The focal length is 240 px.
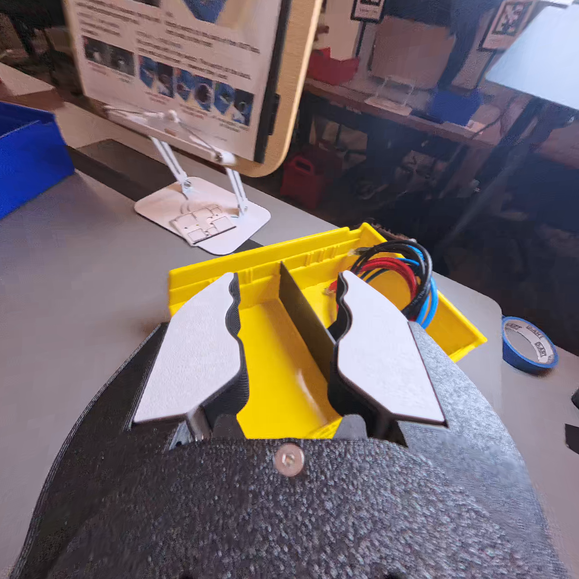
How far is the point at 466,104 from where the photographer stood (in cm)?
113.4

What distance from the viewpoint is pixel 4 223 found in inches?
15.78

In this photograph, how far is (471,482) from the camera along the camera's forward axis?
0.050 m

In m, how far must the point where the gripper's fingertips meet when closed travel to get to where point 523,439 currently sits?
0.433

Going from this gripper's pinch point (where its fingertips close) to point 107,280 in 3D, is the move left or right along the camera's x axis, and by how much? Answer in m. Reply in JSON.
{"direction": "left", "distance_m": 0.270}

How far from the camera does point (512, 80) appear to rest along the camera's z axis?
11.17 inches

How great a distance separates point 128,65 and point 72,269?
0.952 ft

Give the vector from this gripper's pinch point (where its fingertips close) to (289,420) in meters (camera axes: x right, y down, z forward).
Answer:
(0.000, 0.158, 0.134)

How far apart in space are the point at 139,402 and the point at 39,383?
323 millimetres

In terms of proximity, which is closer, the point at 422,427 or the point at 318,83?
the point at 422,427

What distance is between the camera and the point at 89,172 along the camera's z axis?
517 mm

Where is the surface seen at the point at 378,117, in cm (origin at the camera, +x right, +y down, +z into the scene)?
(49.5, -95.7, 135.3)

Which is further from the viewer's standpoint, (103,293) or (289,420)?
(103,293)

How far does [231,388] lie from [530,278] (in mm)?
2281

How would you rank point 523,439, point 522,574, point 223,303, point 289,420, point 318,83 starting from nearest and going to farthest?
point 522,574 < point 223,303 < point 289,420 < point 523,439 < point 318,83

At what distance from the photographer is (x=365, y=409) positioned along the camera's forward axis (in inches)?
2.60

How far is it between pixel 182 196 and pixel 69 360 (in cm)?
35.3

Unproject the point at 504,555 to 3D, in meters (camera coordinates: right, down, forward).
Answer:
(0.034, 0.042, 0.038)

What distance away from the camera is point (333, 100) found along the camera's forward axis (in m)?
1.286

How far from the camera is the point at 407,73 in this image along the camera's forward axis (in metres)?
1.195

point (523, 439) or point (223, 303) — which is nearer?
point (223, 303)

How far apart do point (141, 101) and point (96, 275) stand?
0.826ft

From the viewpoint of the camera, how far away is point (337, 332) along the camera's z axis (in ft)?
1.100

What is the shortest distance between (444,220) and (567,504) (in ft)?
5.567

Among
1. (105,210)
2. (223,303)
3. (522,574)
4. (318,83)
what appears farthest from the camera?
(318,83)

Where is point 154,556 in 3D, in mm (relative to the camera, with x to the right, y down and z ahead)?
(-21, 42, 38)

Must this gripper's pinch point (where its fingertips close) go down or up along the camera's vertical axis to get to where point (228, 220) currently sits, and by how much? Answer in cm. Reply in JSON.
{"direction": "up", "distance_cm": 12.4}
